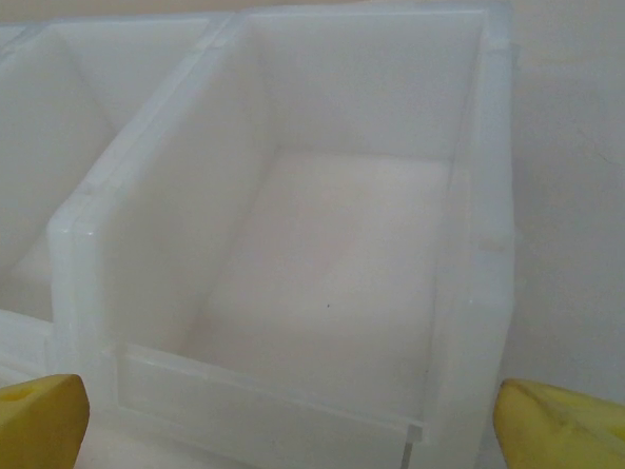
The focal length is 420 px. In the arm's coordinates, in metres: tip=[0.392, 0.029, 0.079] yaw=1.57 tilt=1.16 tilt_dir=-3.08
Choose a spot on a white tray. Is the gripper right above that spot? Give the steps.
White tray: at (162, 261)
Spot straight below the gripper: (303, 426)
Offset right in the image: about -0.051 m
Offset up in the image: about 0.060 m
Image right, in the arm's axes = (cos(yaw), sin(yaw)) = (cos(1.57), sin(1.57)) = (0.001, 1.000)
Image up, in the arm's axes = (-sin(yaw), cos(yaw)) = (-1.000, 0.001)
Move = offset right * image right + offset up * image up = -0.051 * (0.001, 1.000) + 0.060 * (-1.000, 0.001) = (-0.060, -0.051) m
New position = tip + move = (0.392, 0.029) + (-0.060, -0.051) = (0.332, -0.022) m
Distance to move = sqrt((-0.060)^2 + (-0.051)^2) = 0.079 m
Lined up (within 0.02 m)? 0.079 >= 0.02, so no
